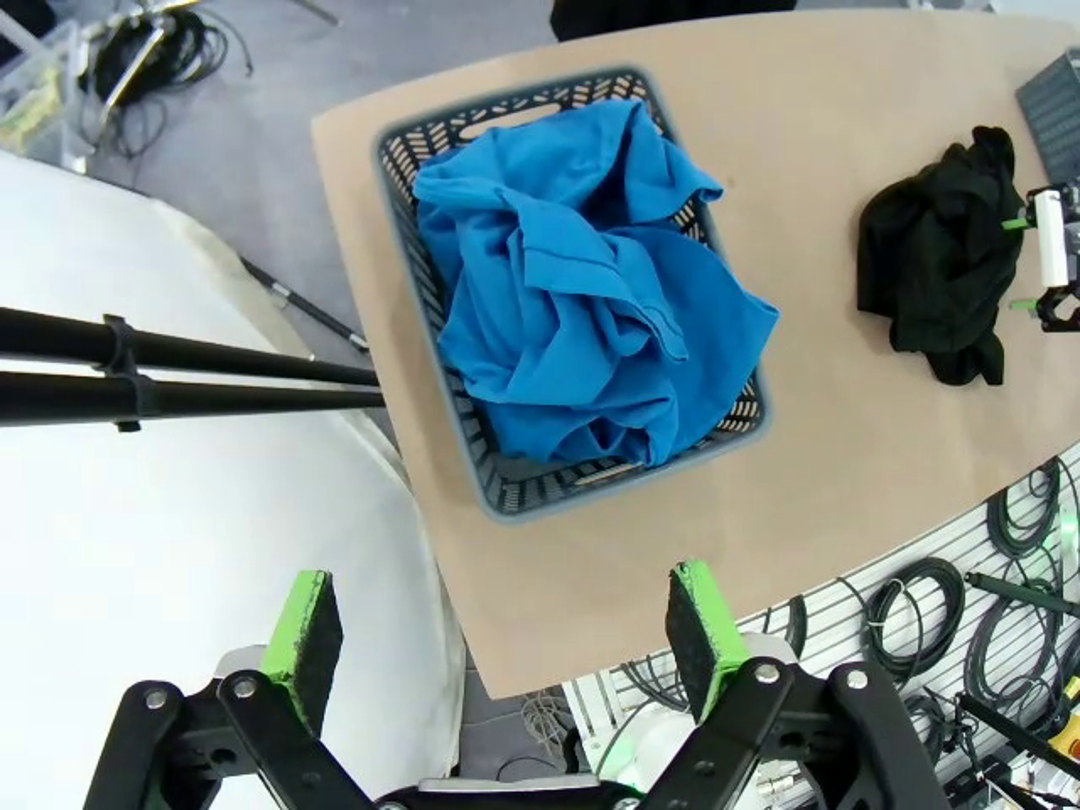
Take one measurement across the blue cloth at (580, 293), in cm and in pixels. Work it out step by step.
Actual span ≈ 19.8 cm
Edge pixels: (444, 355), (696, 242)
Span in pixels = sqrt((696 - 444)^2 + (355 - 242)^2) = 276 px
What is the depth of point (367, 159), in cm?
53.4
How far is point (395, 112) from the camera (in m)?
0.534
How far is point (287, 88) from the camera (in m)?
1.401
